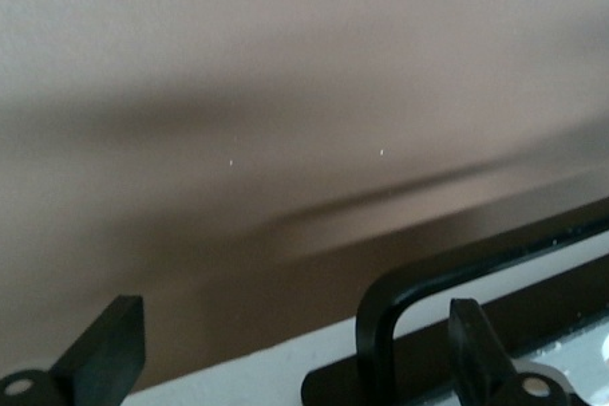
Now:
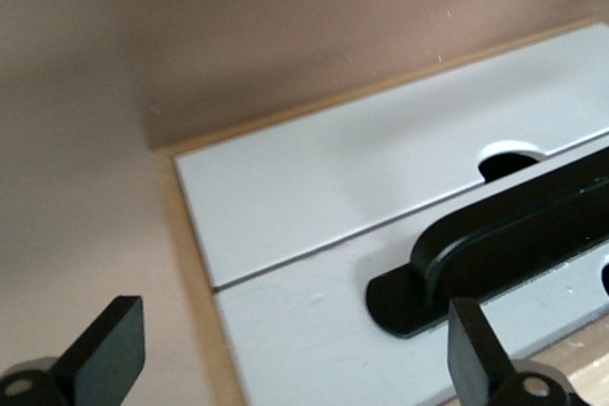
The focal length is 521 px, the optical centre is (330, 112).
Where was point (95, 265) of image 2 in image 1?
out of view
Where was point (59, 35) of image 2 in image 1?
[56, 349]
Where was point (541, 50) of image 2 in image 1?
hidden
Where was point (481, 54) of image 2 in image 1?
hidden
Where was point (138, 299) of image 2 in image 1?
on the gripper
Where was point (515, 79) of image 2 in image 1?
hidden
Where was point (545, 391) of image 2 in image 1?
on the gripper
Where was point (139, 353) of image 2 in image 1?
on the gripper
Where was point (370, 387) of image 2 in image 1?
out of view
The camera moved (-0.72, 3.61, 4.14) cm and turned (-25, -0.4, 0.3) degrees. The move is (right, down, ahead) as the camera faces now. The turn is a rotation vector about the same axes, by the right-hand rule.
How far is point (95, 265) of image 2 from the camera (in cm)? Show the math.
Match in image 1: out of view, so can't triangulate
Depth ≈ 32.6 cm
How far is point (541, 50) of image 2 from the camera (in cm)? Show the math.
Match in image 1: hidden, so can't triangulate
Depth ≈ 37.5 cm
